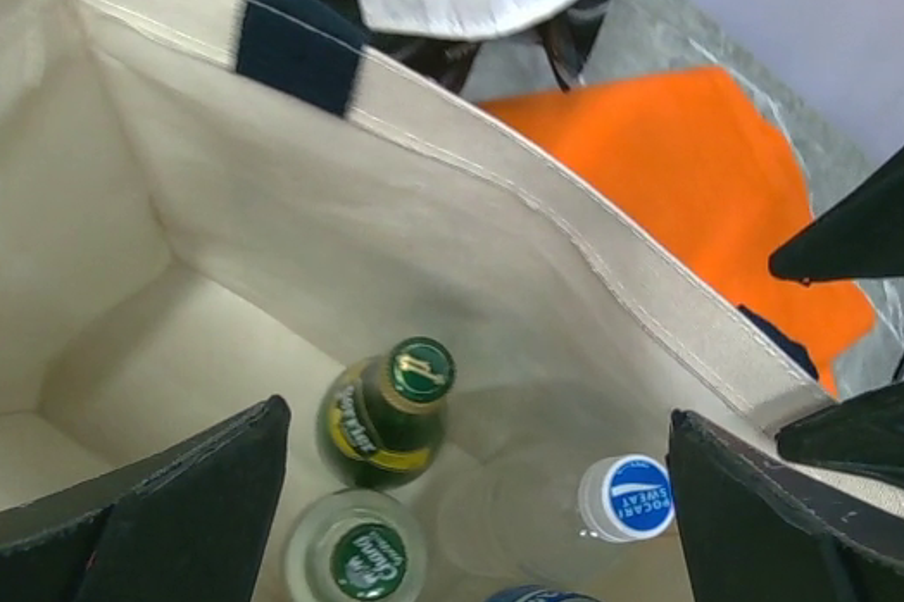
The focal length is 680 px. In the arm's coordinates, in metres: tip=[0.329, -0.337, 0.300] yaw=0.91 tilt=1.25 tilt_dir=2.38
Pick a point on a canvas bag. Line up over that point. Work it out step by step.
Canvas bag: at (299, 216)
Spot straight below the gripper: (385, 501)
Error right in the picture ~ -0.049 m
Error up in the picture ~ 0.117 m
Picture right, in the arm's axes = (cos(yaw), sin(yaw)) = (cos(0.91), sin(0.91)) = (0.614, 0.790)
Picture up, in the arm's axes = (-sin(yaw), cos(yaw)) = (-0.790, 0.614)
Move = error right * picture right + error up * picture up = -0.049 * (0.614, 0.790) + 0.117 * (-0.790, 0.614) = (-0.123, 0.033) m
Target = tip + move = (0.329, -0.337) + (-0.123, 0.033) = (0.206, -0.304) m
Length of the move = sqrt((-0.123)**2 + 0.033**2) = 0.127 m
Already lined up (within 0.02 m)? 0.127 >= 0.02, so no
